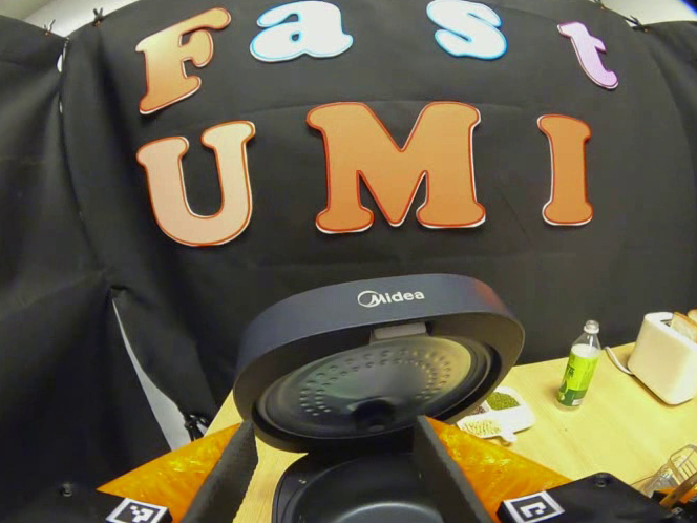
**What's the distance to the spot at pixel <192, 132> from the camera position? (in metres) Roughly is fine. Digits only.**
0.68

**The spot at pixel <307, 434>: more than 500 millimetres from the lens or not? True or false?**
false

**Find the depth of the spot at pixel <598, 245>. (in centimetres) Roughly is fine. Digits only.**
65

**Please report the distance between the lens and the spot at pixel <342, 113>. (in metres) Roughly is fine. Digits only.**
0.63

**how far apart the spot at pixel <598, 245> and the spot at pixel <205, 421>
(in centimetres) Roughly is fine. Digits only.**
139

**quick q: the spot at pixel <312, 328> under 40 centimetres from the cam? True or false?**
true

